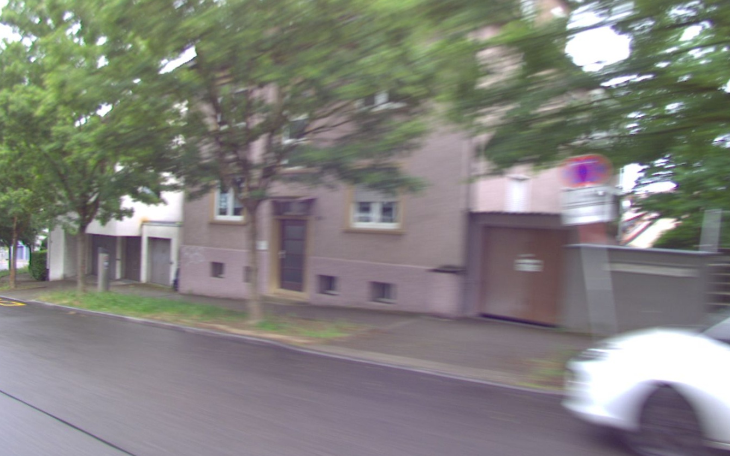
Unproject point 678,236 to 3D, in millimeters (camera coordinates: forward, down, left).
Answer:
(21616, 308, -11863)

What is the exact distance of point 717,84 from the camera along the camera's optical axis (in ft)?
23.6

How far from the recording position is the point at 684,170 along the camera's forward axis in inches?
664

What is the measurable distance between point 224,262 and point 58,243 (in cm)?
1754

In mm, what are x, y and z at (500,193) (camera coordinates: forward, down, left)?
(14165, -853, -3417)

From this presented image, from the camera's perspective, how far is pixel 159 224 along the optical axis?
84.9ft

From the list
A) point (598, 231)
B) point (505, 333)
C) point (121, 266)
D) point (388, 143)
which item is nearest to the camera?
point (388, 143)

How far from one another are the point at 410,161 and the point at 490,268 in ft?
10.6

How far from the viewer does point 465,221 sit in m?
12.8

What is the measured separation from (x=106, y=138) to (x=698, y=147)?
39.2ft

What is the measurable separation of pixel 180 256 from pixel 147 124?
8.22 metres

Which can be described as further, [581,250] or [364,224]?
[364,224]

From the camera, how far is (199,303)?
16417 mm

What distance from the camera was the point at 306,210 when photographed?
15.8 meters

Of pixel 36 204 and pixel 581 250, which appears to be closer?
pixel 581 250

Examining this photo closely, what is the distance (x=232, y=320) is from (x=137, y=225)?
1517cm

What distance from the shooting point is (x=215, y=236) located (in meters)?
18.4

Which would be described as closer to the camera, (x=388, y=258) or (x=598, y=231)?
(x=598, y=231)

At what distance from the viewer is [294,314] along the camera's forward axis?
12684mm

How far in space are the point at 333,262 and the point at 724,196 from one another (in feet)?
40.3

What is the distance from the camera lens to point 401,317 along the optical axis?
1276cm

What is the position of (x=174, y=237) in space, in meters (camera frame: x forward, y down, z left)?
(23.01, 0.39, 8.23)

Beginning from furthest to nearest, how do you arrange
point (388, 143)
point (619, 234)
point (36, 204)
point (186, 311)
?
point (36, 204)
point (186, 311)
point (619, 234)
point (388, 143)
